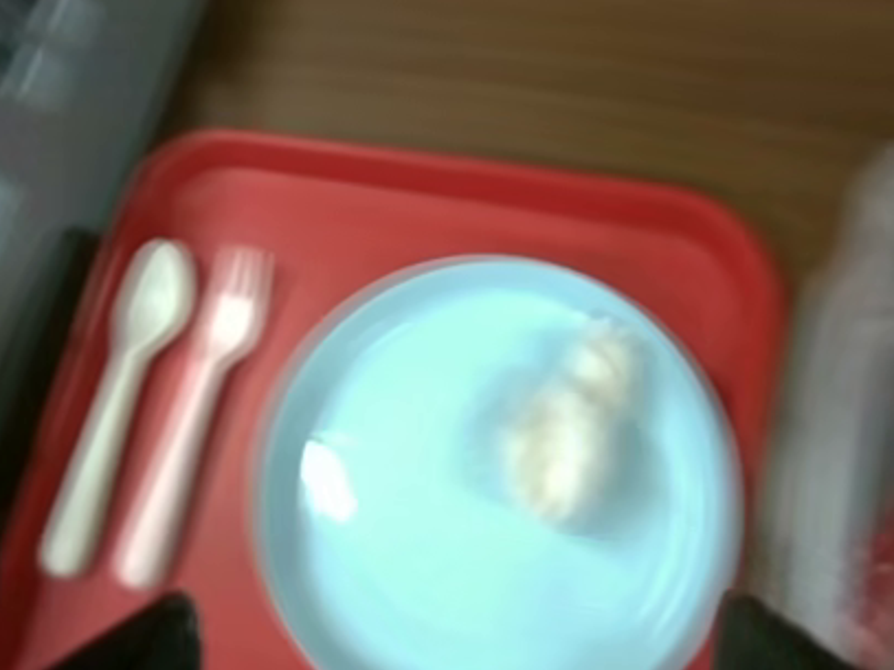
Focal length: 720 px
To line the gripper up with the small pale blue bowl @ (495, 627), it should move one centimetre to the right and fourteen centimetres down.
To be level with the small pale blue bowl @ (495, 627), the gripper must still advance fourteen centimetres.
